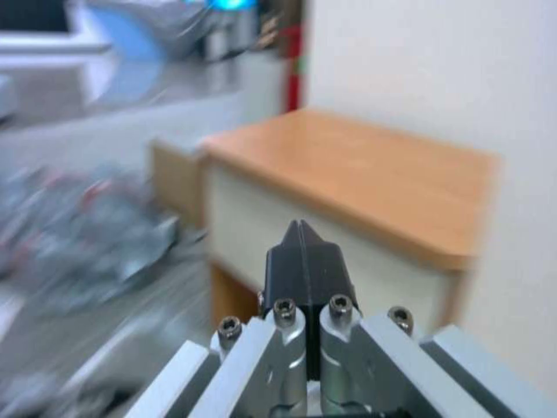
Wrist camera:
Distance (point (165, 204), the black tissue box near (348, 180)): No black tissue box in this image.
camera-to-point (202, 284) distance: 36 in.
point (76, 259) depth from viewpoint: 30 in.
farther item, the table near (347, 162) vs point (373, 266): The table near (347, 162).
